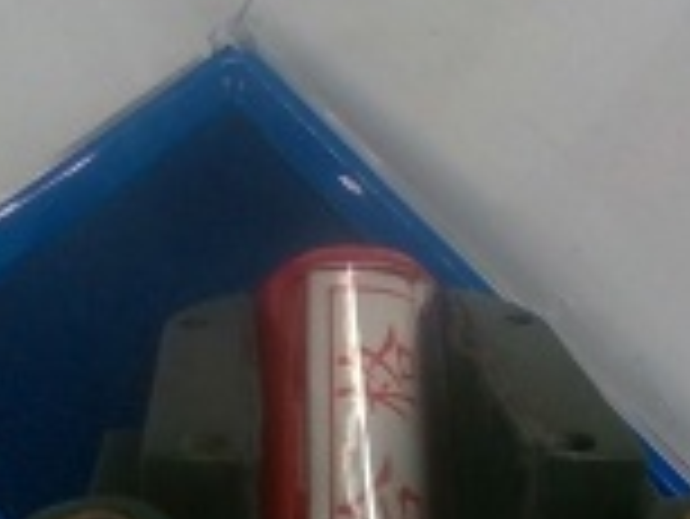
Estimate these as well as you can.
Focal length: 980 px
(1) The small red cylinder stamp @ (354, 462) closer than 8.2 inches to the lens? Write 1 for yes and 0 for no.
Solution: 1
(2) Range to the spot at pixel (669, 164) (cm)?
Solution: 18 centimetres
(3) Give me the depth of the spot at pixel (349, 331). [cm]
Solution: 9 centimetres
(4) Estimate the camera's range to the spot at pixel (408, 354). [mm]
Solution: 92 millimetres
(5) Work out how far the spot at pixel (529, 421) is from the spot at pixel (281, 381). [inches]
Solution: 1 inch
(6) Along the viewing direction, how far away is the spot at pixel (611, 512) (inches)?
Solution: 3 inches
